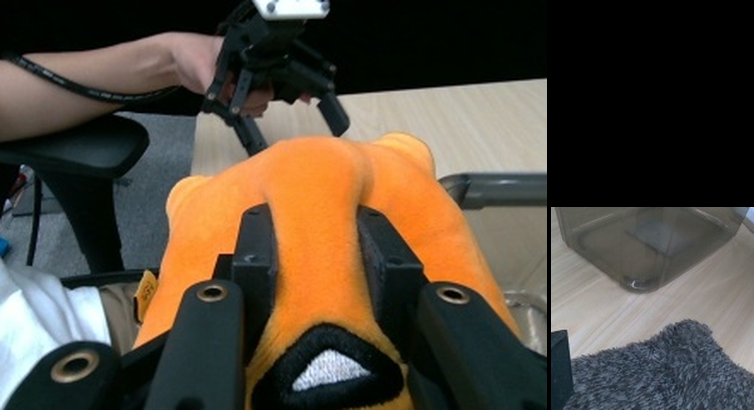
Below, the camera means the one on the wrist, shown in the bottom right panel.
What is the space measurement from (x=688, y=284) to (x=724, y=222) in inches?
3.19

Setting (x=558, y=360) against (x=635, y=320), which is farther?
(x=635, y=320)

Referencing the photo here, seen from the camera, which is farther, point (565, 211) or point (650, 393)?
point (565, 211)

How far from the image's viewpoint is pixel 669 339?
0.660 feet

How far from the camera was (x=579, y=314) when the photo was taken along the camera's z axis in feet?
0.76

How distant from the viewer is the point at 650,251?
0.23m

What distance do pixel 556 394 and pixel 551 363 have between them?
11 millimetres

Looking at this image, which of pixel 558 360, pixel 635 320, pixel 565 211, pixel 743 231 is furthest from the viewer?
pixel 743 231

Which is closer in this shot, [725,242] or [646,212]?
[646,212]

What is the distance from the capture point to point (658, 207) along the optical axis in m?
0.20

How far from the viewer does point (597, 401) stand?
0.497 ft

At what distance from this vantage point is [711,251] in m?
0.32

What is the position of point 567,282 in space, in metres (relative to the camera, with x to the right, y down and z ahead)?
(-0.078, -0.023, 0.258)

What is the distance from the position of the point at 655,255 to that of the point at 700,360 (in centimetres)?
10.5

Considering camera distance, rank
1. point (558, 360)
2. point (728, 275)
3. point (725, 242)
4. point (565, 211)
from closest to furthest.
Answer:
point (558, 360) < point (565, 211) < point (728, 275) < point (725, 242)

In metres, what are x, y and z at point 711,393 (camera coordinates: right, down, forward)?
(0.033, 0.047, 0.146)

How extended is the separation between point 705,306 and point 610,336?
3.79 inches

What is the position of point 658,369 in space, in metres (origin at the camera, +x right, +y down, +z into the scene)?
(0.004, 0.040, 0.179)

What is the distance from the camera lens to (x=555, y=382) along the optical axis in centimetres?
8.3

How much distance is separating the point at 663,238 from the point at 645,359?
97mm

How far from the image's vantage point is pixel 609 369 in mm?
171

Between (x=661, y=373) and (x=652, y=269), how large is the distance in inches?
3.98

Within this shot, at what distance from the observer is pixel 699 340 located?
0.18 meters
